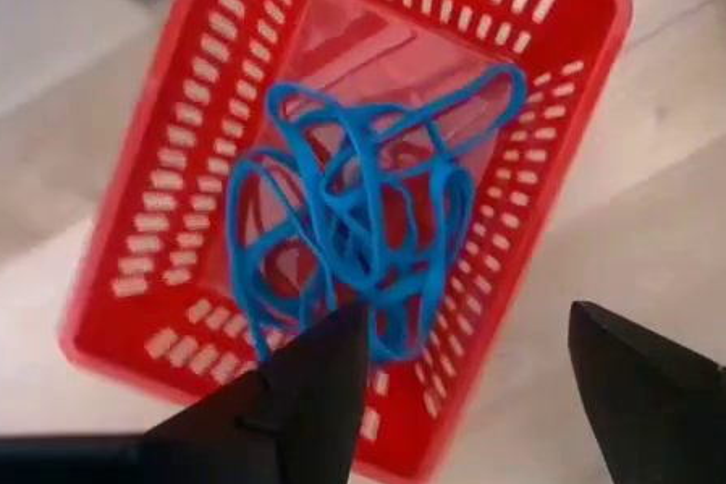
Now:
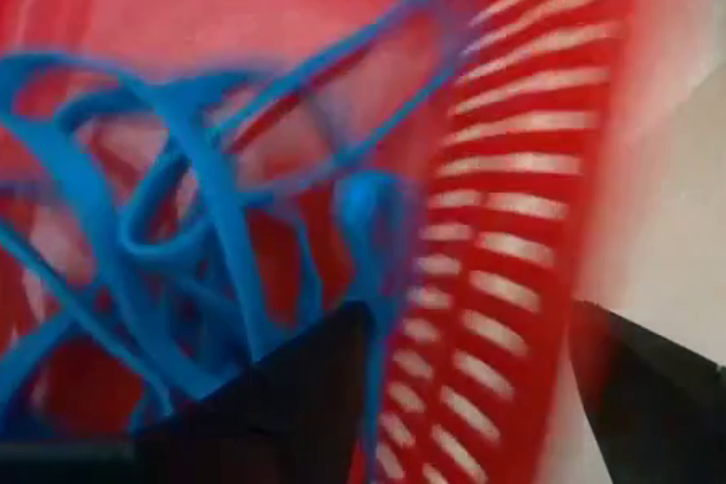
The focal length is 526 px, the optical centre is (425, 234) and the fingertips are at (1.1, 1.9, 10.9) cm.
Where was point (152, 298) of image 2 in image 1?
[328, 223]
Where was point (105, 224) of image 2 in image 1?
[314, 181]
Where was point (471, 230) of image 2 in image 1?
[498, 211]
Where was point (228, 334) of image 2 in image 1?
[357, 244]
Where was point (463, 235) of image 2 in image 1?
[494, 213]
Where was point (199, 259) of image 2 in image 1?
[356, 207]
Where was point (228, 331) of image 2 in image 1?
[357, 242]
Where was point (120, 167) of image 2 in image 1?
[324, 153]
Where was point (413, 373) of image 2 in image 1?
[456, 290]
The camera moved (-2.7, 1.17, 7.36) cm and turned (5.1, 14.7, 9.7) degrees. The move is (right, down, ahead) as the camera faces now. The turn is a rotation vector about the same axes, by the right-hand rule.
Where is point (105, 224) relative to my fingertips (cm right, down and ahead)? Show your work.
Match in image 1: (314, 181)
Lens distortion: small
Without the rotation = (314, 181) rotated by (-5.1, -14.7, -9.7) degrees = (158, 259)
Shift in x = 158 - 105 = 53 px
Pixels from centre = 158 - 425 = -267 px
Depth = (focal length * move right - pixels from centre * move ahead) / shift = (526 * (-2.7) - (-267) * 7.36) / 53 = (-1420.2 - (-1965.12)) / 53 = 544.92 / 53 = 10.3 cm
Right of the camera = (x - centre x) * depth / focal length = (105 - 425) * 10.3 / 526 = -6.3 cm
Down from the camera = (y - centre y) * depth / focal length = (224 - 234) * 10.3 / 526 = -0.2 cm
From the fingertips = (right, down, depth) - fingertips = (-6.3, -0.2, 10.3) - (1.1, 1.9, 10.9) = (-7.4, -2.1, -0.6) cm
Between the fingers? no
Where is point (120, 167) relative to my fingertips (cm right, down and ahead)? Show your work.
Match in image 1: (324, 153)
Lens distortion: small
Without the rotation = (324, 153) rotated by (-5.1, -14.7, -9.7) degrees = (166, 227)
Shift in y = 227 - 167 = 60 px
Pixels from centre = 227 - 234 = -7 px
Depth = (focal length * move down - pixels from centre * move ahead) / shift = (526 * 1.17 - (-7) * 7.36) / 60 = (615.42 - (-51.52)) / 60 = 666.94 / 60 = 11.1 cm
Right of the camera = (x - centre x) * depth / focal length = (120 - 425) * 11.1 / 526 = -6.4 cm
Down from the camera = (y - centre y) * depth / focal length = (167 - 234) * 11.1 / 526 = -1.4 cm
From the fingertips = (right, down, depth) - fingertips = (-6.4, -1.4, 11.1) - (1.1, 1.9, 10.9) = (-7.5, -3.3, 0.2) cm
Between the fingers? no
